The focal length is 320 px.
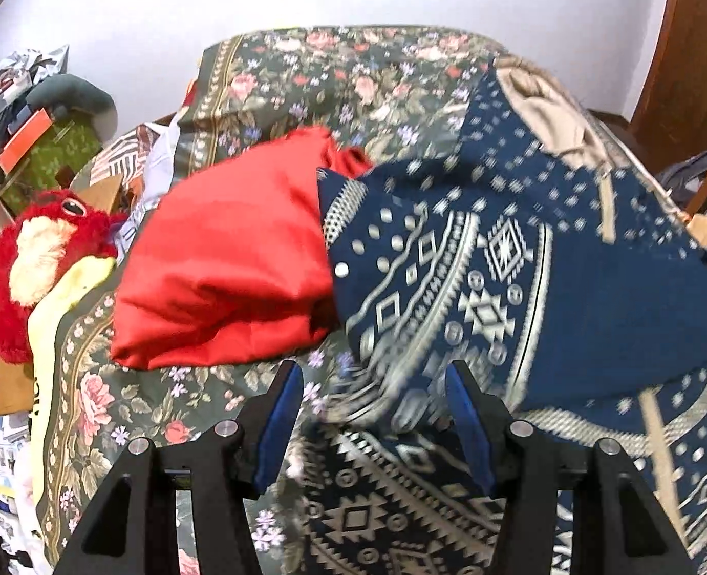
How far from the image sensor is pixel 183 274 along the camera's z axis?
0.626 ft

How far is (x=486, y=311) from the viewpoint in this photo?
7.38 inches

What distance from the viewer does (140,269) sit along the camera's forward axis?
8.25 inches

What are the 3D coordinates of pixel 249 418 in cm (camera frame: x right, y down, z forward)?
(-3.1, 3.8, 8.2)

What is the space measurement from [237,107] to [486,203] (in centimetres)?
35.5

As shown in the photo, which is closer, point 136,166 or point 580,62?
point 136,166

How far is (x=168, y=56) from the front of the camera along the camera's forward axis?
34.83 inches

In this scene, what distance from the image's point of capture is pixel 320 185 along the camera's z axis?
209 millimetres

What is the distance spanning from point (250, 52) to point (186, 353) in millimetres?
483

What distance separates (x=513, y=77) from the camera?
35.9 centimetres

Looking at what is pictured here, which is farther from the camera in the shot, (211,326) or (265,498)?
(211,326)

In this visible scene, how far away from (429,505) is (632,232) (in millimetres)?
288

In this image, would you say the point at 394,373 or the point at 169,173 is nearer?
the point at 394,373

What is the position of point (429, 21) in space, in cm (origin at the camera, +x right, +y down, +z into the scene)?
(30.1, -115.0, 95.9)

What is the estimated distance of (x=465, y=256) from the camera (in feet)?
0.659

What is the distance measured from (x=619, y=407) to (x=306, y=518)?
0.695 ft

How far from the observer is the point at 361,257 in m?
0.193
